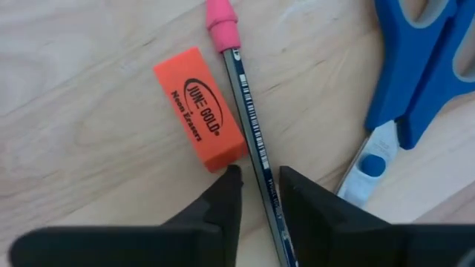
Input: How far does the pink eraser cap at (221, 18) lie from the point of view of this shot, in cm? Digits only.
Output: 9.1
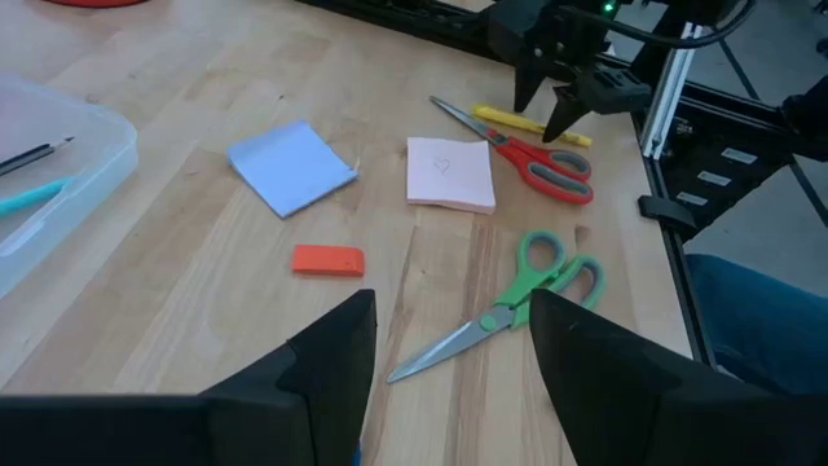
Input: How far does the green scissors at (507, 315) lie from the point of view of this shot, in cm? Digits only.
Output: 29.9
